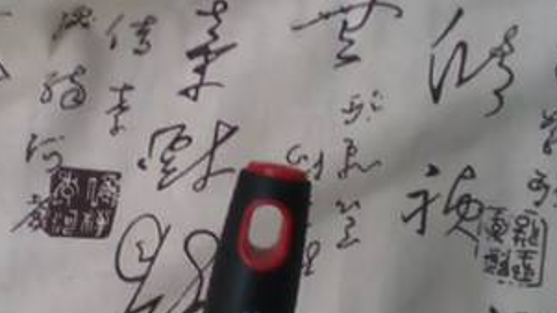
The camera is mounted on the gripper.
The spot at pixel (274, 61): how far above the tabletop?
0.0 inches.

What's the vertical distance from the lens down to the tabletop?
13.8 inches.

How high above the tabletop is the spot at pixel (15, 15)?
0.8 inches.

